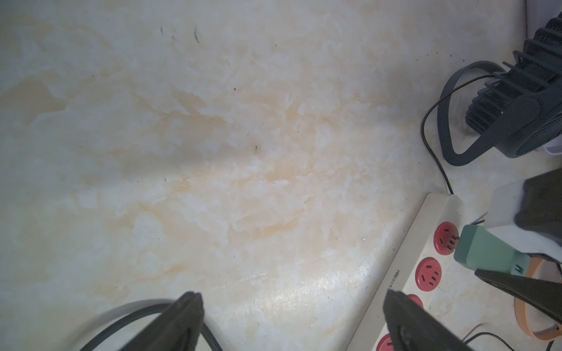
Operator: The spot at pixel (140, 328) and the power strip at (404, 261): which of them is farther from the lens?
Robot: the power strip at (404, 261)
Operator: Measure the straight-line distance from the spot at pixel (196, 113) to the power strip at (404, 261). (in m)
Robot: 0.270 m
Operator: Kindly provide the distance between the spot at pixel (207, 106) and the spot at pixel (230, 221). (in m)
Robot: 0.104 m
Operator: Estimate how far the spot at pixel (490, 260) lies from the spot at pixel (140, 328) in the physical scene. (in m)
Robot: 0.321 m
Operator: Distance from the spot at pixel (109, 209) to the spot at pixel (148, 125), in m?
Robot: 0.074 m
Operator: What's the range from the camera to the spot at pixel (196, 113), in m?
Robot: 0.181 m
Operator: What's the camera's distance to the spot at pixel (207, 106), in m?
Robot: 0.183 m
